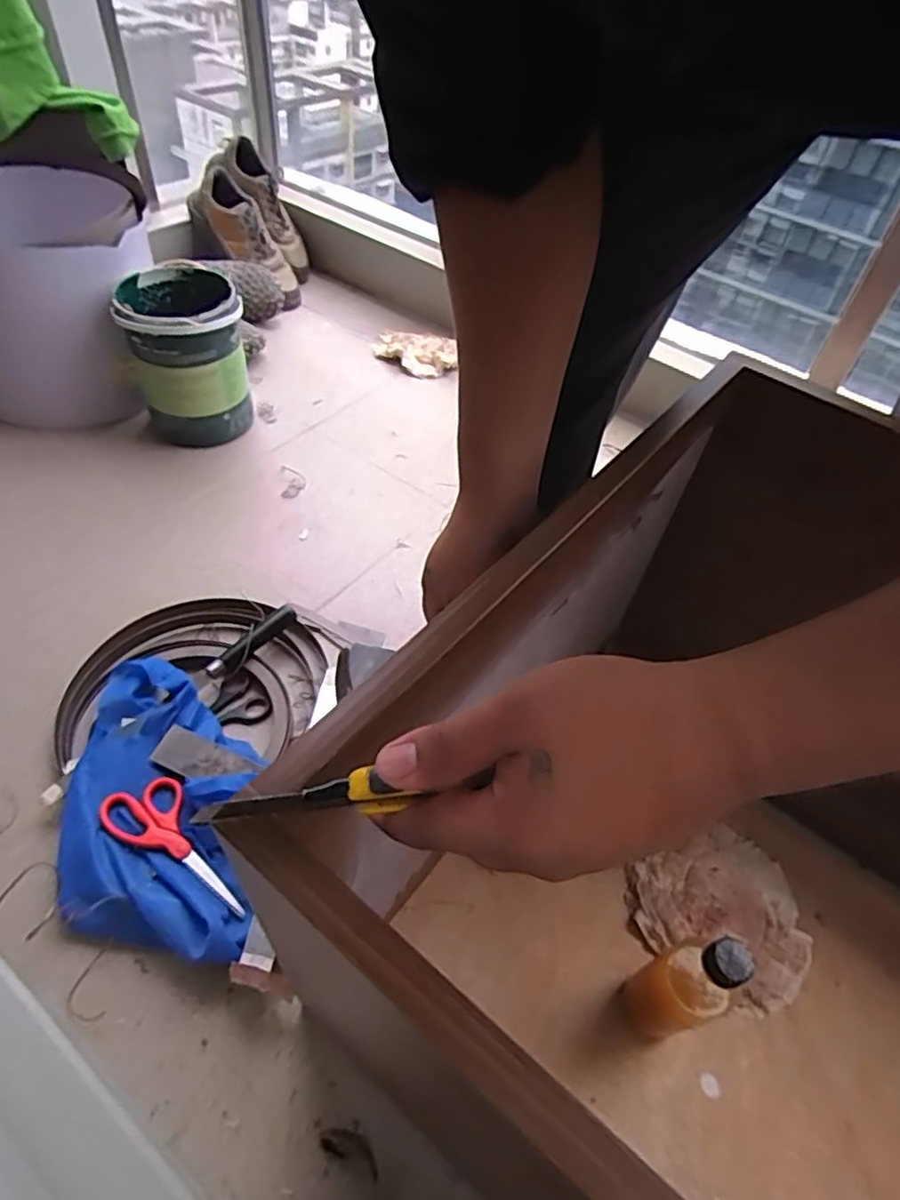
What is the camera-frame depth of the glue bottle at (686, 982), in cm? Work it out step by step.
Edge pixels: (621, 1014), (753, 958)
True size across the line of sight ~ 11.8 cm
Size in the image = sqrt((753 - 621)**2 + (1014 - 958)**2) = 143 px
Focal length ~ 650 px
Distance = focal length * true size / size in the image = 650 * 11.8 / 143 = 53.6 cm
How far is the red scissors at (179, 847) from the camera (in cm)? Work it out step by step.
Edge pixels: (98, 817), (245, 911)
True size across the line of sight ~ 17.4 cm
Size in the image = sqrt((245 - 98)**2 + (911 - 817)**2) = 174 px
Distance = focal length * true size / size in the image = 650 * 17.4 / 174 = 65.0 cm
